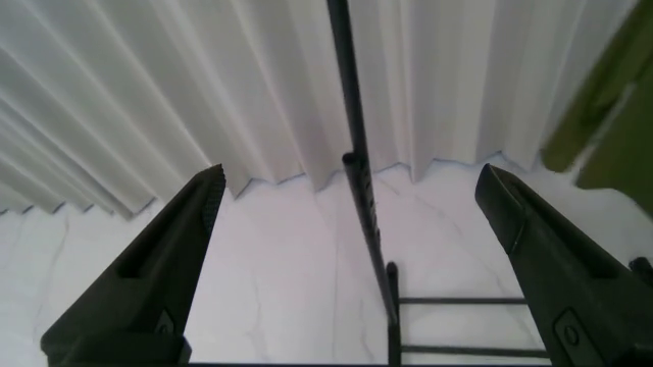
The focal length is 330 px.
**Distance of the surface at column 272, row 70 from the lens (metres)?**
That's 1.01 metres.

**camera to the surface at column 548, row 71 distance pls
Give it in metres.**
Somewhere near 0.96 metres.

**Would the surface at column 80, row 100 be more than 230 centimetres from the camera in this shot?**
no

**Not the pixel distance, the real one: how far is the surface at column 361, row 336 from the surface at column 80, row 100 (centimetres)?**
I get 122 centimetres.

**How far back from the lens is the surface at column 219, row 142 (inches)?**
Somewhere near 51 inches.

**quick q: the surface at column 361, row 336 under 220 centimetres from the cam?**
yes

